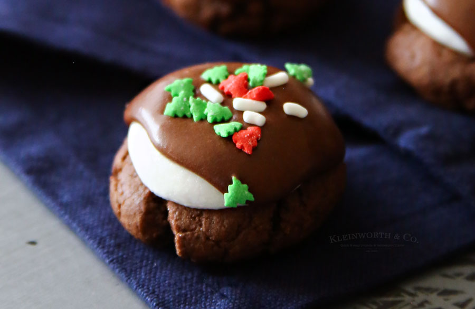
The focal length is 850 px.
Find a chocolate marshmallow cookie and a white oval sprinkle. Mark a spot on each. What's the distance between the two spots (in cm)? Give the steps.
Chocolate marshmallow cookie: at (227, 161), depth ~ 18.6 cm
White oval sprinkle: at (248, 104), depth ~ 19.4 cm
Gap in the image plane ~ 1.4 cm
Depth gap = 19.4 - 18.6 = 0.8 cm
Distance = sqrt(gap in the image plane**2 + depth gap**2) = sqrt(1.4**2 + 0.8**2) = 1.6 cm
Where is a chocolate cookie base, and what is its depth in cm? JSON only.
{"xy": [225, 222], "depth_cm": 19.0}
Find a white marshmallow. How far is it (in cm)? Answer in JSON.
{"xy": [169, 175], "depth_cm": 18.9}
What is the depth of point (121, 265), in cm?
19.9
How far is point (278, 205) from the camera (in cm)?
19.5
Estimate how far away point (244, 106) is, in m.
0.194
